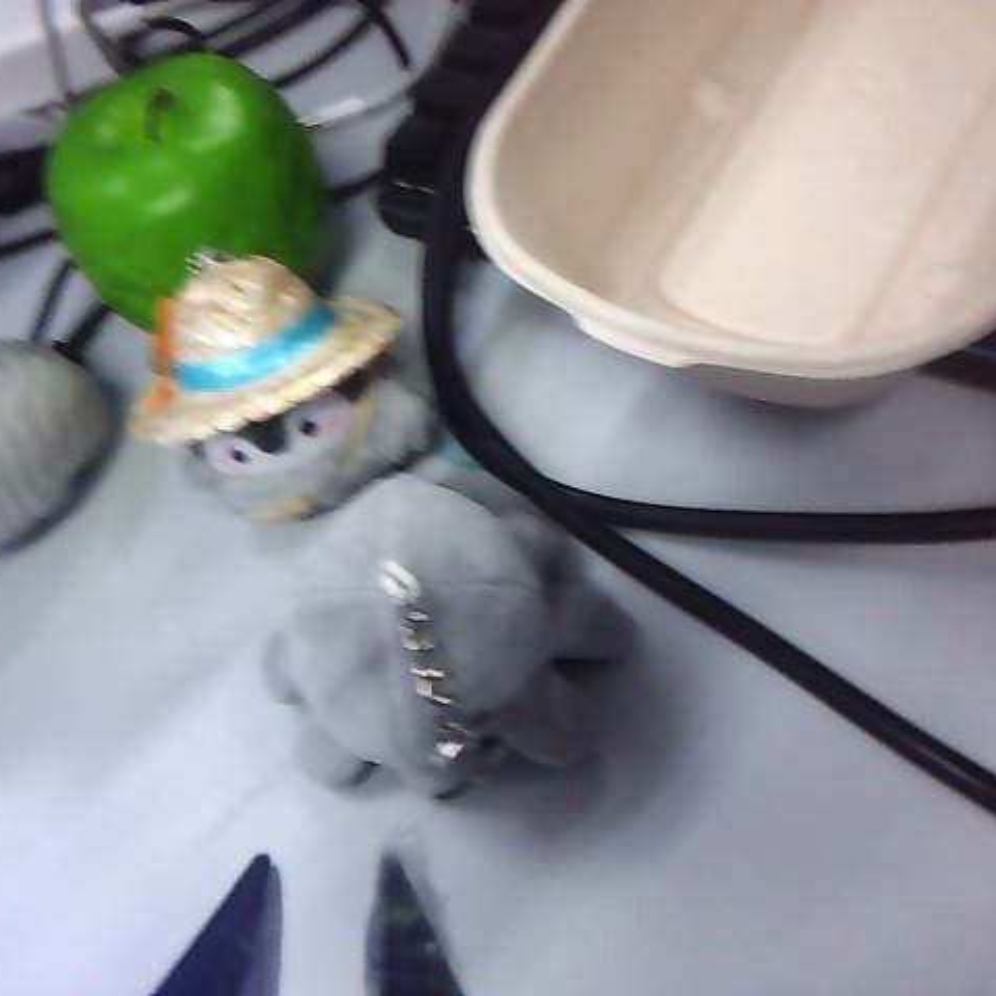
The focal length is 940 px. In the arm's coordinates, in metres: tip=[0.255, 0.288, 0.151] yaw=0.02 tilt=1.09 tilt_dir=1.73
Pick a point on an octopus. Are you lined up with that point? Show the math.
Octopus: at (434, 621)
Going straight down, the gripper lands at: (527, 966)
Gap right in the picture ~ -0.008 m
Gap up in the picture ~ 0.057 m
Picture right, in the arm's axes = (cos(yaw), sin(yaw)) = (cos(0.02), sin(0.02)) = (1.000, 0.020)
Picture up, in the arm's axes = (-sin(yaw), cos(yaw)) = (-0.020, 1.000)
Move = gap right * picture right + gap up * picture up = -0.008 * (1.000, 0.020) + 0.057 * (-0.020, 1.000) = (-0.009, 0.057) m
New position = tip + move = (0.255, 0.288) + (-0.009, 0.057) = (0.246, 0.345) m
Length of the move = sqrt((-0.009)**2 + 0.057**2) = 0.058 m
Lined up (within 0.02 m)? 0.058 >= 0.02, so no
